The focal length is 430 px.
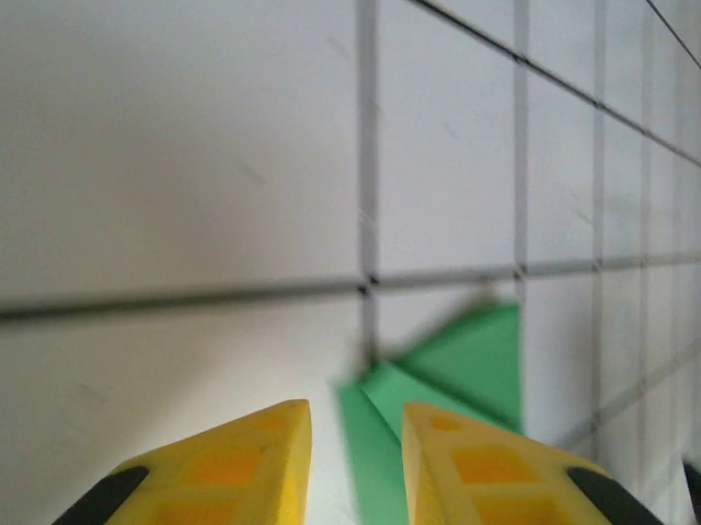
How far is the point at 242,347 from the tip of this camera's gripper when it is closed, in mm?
36

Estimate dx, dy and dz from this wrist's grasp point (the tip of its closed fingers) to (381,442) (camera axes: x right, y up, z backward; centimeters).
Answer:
(1.0, -2.6, -5.1)

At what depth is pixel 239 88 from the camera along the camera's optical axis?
0.11 m

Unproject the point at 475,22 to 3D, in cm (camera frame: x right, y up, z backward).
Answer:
(5.2, 10.0, -17.7)

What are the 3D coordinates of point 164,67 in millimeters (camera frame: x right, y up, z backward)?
(-41, 44, -96)

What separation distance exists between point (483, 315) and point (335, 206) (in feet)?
0.29

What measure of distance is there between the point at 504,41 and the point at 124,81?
16.6 centimetres

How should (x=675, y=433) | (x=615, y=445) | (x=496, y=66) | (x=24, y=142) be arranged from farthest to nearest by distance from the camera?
(x=675, y=433)
(x=615, y=445)
(x=496, y=66)
(x=24, y=142)

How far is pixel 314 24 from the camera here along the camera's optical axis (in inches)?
4.86

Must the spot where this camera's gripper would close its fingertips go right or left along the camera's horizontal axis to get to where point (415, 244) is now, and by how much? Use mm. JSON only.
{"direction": "right", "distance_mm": 22}

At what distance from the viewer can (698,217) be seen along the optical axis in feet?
1.53

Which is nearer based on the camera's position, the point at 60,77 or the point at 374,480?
the point at 60,77

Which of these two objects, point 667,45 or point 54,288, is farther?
point 667,45

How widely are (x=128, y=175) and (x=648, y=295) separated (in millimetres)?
389

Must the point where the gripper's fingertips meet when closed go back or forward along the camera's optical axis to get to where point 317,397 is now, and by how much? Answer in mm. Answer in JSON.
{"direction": "forward", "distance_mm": 33}

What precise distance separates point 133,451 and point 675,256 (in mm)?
471

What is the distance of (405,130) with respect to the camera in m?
0.15

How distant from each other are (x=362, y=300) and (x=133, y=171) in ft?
0.24

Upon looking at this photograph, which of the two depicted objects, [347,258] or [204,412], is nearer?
[204,412]

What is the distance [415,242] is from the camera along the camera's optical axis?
0.15 m

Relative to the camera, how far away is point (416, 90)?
153 millimetres

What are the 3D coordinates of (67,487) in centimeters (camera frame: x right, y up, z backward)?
(-5.6, -4.4, -8.6)

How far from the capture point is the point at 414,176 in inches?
6.03

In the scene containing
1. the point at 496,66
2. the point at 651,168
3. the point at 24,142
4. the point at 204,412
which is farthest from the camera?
the point at 651,168

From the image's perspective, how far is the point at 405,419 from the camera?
0.09 m

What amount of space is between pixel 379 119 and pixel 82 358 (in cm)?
10.7

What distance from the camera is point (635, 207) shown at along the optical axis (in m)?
0.32
